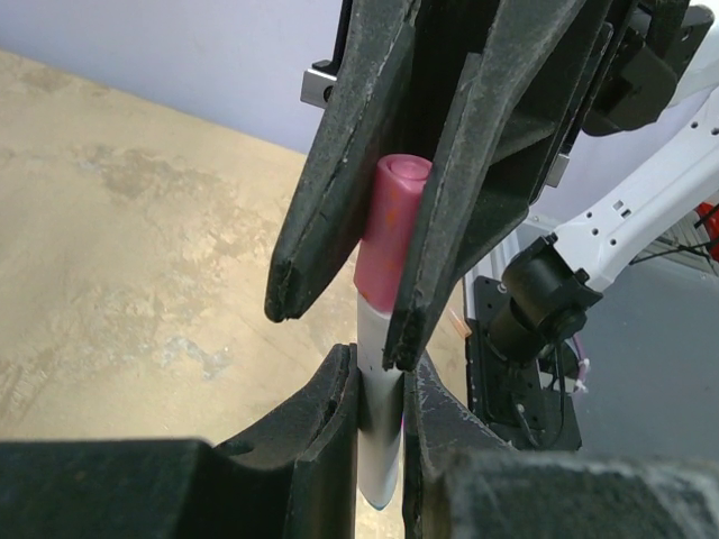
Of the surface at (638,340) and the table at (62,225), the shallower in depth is the table at (62,225).
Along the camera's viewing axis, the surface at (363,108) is three inches out.
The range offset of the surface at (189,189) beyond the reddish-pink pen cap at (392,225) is nineteen inches.
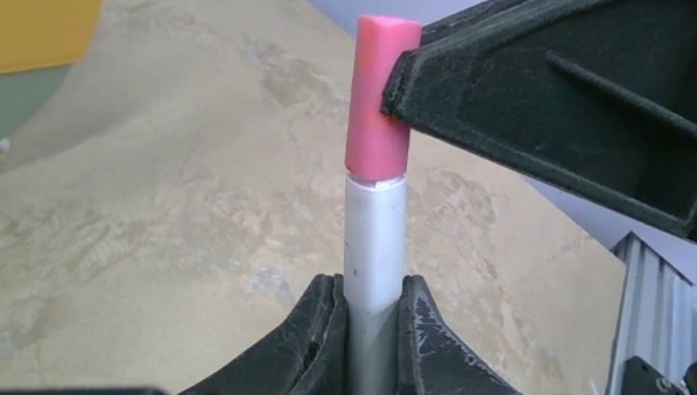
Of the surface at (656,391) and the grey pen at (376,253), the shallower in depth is the grey pen at (376,253).
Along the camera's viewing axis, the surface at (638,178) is five inches out.
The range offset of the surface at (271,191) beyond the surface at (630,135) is thirteen inches.
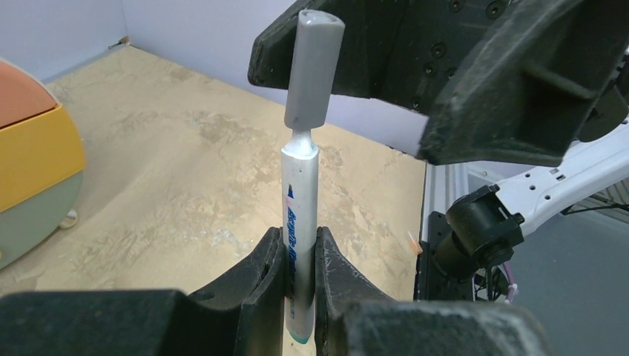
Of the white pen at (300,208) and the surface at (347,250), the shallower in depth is the white pen at (300,208).
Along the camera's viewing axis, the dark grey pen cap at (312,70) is three inches out.
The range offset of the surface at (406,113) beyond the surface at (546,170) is eleven inches.
